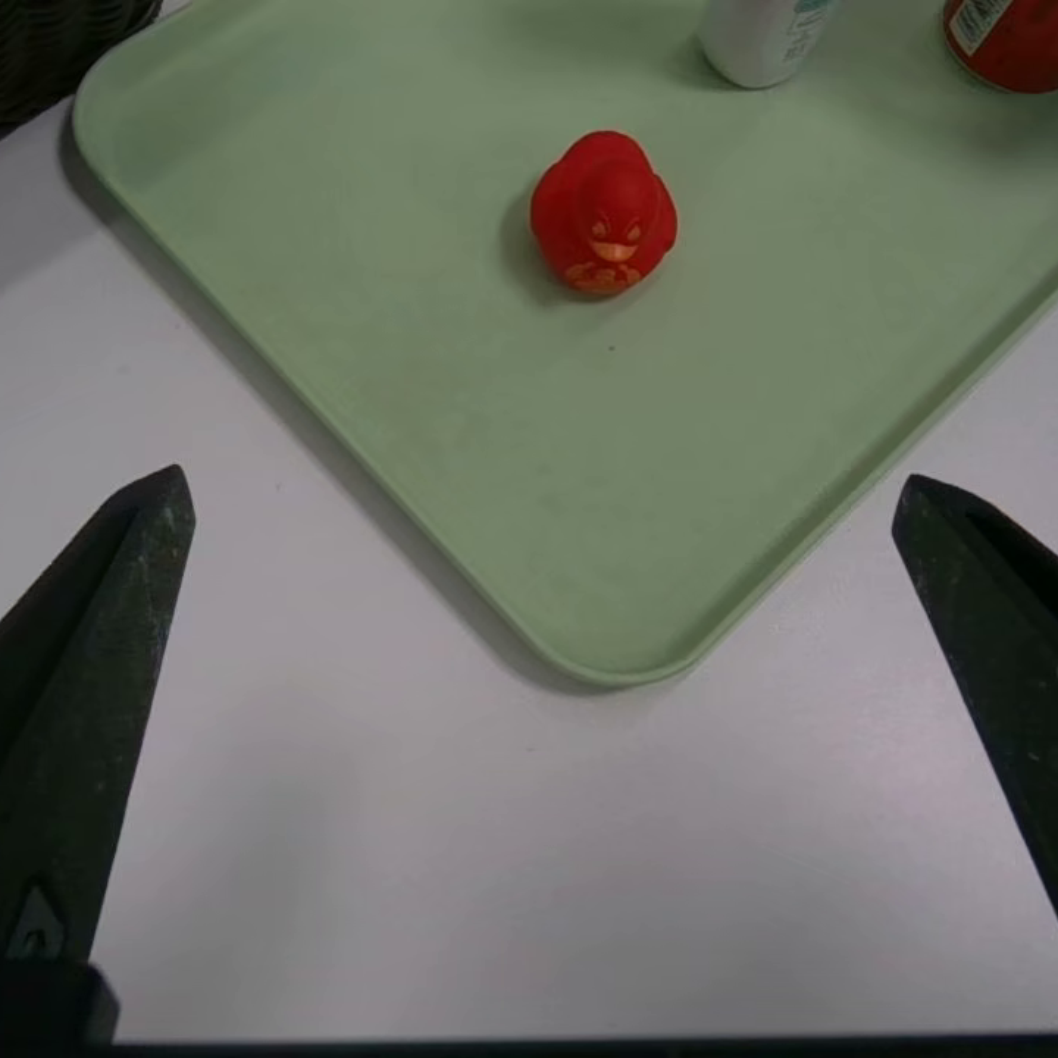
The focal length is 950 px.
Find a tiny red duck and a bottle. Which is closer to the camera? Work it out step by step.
Tiny red duck: pixel (601, 196), depth ≈ 27.6 cm
Bottle: pixel (758, 60), depth ≈ 32.9 cm
Comparison: 27.6 < 32.9
Closer: tiny red duck
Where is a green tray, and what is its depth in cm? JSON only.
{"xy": [628, 445], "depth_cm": 29.4}
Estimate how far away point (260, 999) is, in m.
0.24
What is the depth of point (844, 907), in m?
0.26
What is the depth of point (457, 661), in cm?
27.1
